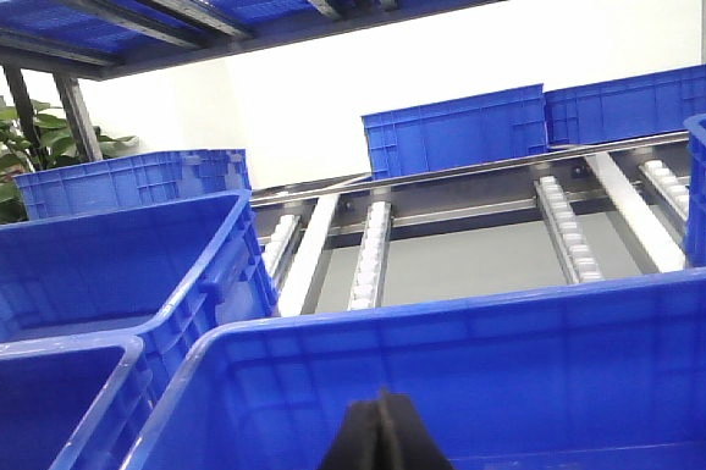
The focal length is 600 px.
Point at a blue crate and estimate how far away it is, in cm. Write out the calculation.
Pixel: (489, 127)
Endpoints: (368, 147), (543, 118)
Apparent size = sqrt((543 - 368)^2 + (147 - 118)^2) = 177 px
Real size: about 38.7 cm
Distance = focal length * real size / apparent size = 600 * 38.7 / 177 = 131.2 cm
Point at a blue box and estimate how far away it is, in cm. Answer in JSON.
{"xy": [644, 104], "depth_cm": 152.8}
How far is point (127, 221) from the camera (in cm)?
78.3
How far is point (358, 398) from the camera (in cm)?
48.7
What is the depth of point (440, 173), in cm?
106.4
